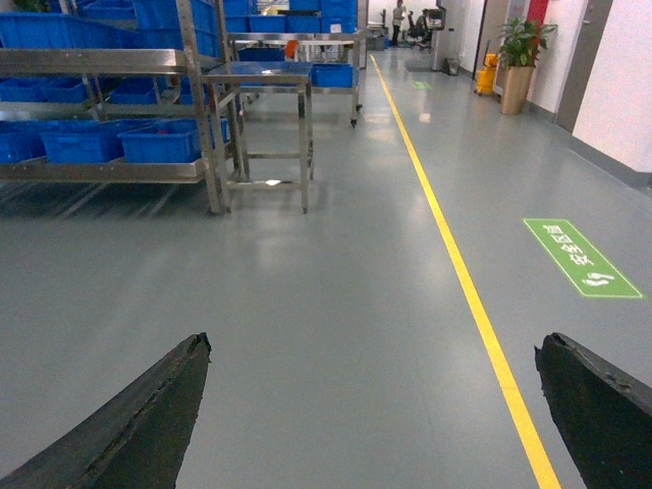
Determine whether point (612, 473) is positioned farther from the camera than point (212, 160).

Nope.

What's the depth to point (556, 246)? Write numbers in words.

Two hundred eighteen centimetres.

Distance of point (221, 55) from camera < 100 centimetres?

Nope.

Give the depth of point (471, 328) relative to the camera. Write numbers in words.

One hundred sixty-two centimetres.

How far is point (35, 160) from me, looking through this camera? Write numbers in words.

Two hundred twenty-five centimetres.

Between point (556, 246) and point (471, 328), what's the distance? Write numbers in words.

Ninety-three centimetres.

